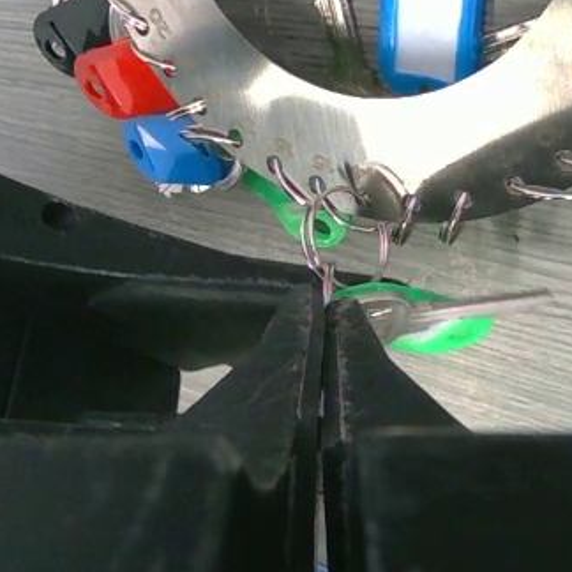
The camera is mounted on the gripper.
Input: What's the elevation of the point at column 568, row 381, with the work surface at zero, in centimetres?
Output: 0.0
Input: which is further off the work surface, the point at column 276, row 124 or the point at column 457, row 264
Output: point at column 276, row 124
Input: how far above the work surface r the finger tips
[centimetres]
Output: 5.0
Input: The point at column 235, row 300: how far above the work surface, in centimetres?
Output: 5.1
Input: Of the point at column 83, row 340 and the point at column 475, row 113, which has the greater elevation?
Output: point at column 83, row 340
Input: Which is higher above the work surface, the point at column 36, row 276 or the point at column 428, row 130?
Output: point at column 36, row 276
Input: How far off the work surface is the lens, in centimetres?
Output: 14.0
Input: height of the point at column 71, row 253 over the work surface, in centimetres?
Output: 6.4
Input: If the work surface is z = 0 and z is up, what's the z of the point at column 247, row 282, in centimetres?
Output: 4.8
